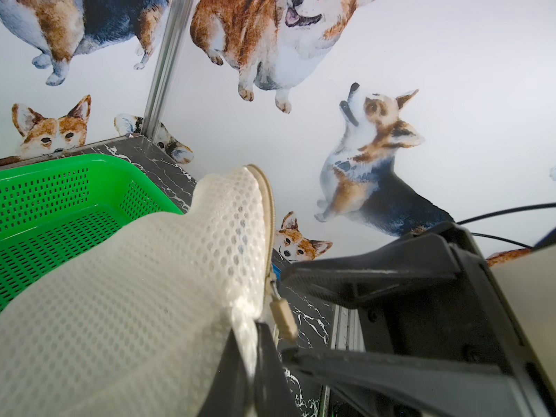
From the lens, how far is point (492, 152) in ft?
1.56

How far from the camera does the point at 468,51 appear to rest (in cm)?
42.8

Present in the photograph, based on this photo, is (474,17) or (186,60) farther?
(186,60)

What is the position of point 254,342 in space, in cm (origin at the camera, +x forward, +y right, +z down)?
(7.9, -0.8, 4.2)

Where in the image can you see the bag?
(128,307)

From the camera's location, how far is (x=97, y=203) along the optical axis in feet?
1.38

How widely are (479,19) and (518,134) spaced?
0.19 m

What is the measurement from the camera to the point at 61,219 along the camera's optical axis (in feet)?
1.22

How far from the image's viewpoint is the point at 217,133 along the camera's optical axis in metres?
0.63

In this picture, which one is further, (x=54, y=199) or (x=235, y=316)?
(x=54, y=199)

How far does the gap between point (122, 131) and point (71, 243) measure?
37.0 centimetres

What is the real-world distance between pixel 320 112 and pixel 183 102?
37.9cm

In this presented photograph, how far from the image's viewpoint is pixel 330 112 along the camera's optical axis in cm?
53.2

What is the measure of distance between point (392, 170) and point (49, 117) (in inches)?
28.44

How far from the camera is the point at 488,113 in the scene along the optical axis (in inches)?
17.88

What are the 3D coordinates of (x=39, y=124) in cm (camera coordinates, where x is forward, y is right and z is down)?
(40.5, -47.0, -15.6)

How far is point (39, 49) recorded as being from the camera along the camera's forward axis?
1.105 feet

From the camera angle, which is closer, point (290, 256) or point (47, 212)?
point (47, 212)
